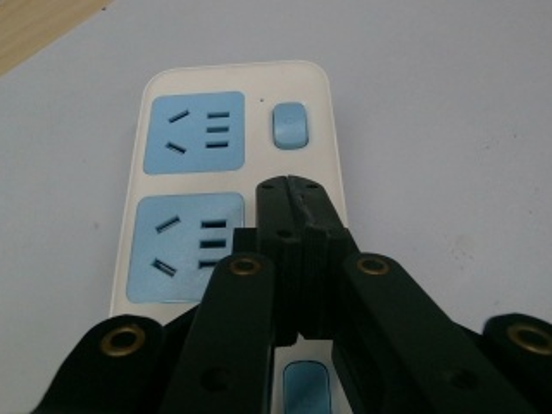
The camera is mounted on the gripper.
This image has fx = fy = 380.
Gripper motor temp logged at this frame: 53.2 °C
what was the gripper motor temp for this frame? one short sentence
The gripper motor was at 53.2 °C.
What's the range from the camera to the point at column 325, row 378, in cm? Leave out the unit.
9.3
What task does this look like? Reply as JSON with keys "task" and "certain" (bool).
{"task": "possibly pressing a switch on a power strip", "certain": false}
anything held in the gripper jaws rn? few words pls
Nothing visible, jaws look closed
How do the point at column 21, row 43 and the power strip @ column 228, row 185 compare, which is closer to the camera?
power strip @ column 228, row 185
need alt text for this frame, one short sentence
A closed black gripper over a white power strip with blue sockets and switches on a pale surface.
